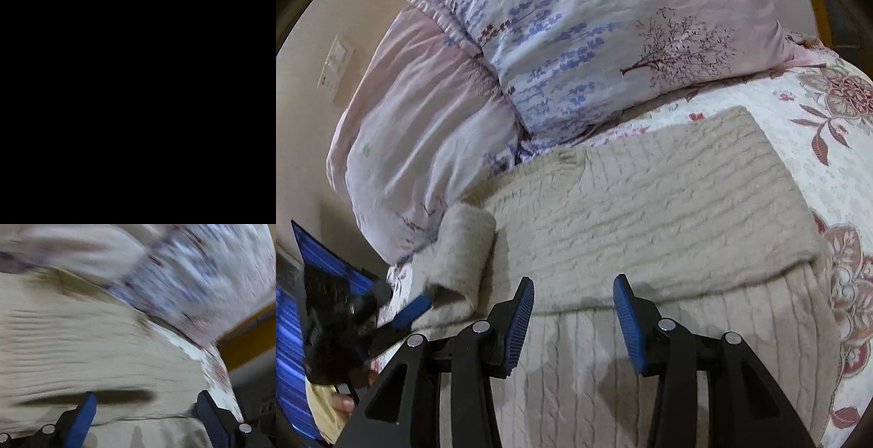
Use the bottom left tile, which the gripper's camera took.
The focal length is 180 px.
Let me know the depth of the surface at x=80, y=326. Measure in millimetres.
around 210 millimetres

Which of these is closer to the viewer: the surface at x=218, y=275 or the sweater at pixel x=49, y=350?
the sweater at pixel x=49, y=350

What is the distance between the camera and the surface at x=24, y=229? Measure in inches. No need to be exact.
around 5 inches

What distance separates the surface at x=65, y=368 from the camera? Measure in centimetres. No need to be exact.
around 16 centimetres

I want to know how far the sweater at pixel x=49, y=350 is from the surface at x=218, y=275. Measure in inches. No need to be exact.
around 13 inches

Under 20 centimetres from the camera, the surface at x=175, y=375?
nope

